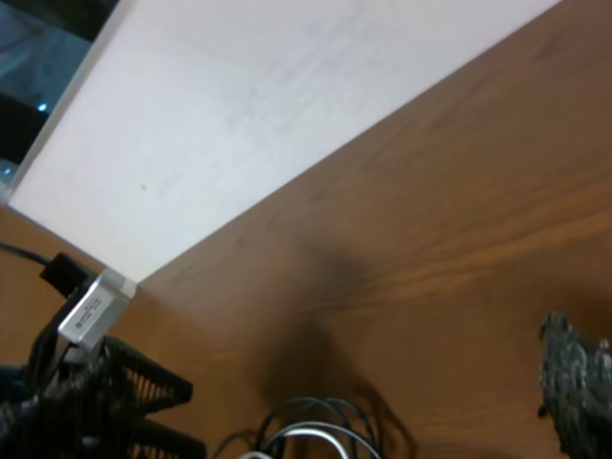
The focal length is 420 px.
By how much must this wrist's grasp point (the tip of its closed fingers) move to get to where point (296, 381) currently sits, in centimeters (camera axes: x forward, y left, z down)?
(28.6, 1.2, 10.6)

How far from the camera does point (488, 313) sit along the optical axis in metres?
0.28

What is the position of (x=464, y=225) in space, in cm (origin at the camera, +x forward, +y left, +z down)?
(34.9, -13.6, -0.4)

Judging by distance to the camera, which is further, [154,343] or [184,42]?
[154,343]

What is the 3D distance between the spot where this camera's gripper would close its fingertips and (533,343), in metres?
0.20

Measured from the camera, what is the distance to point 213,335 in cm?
56.5

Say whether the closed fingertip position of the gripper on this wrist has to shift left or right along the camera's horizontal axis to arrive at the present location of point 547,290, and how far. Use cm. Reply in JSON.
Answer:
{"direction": "right", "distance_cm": 15.1}

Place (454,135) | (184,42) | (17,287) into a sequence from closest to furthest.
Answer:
(454,135), (184,42), (17,287)

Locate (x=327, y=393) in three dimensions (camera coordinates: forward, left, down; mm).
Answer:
(344, -18, 136)

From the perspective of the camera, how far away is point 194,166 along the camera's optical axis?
0.77 m

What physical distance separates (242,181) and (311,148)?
16.0 centimetres

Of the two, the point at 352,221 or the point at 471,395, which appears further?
the point at 352,221

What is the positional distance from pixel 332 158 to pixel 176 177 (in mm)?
321

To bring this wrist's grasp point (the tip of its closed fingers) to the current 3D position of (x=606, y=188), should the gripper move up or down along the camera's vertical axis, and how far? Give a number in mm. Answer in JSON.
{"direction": "up", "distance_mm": 63}

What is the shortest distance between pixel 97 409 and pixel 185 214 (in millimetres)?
817

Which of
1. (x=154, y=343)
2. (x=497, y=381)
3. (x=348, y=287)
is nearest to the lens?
(x=497, y=381)

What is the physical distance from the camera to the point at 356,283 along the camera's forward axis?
41.1cm

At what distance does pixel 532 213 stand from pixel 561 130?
8.9cm

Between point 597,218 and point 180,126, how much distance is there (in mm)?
629

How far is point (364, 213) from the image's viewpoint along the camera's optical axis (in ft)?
1.59

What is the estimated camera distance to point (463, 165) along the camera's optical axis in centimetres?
40.4

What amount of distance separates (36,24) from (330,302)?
2.352 feet

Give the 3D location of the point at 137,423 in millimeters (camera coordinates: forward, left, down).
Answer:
(233, 94, 108)

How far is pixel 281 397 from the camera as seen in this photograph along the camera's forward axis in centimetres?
38.3

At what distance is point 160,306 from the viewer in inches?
32.38

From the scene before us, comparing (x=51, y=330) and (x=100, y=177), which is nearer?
(x=51, y=330)

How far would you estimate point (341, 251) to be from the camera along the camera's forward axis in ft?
1.53
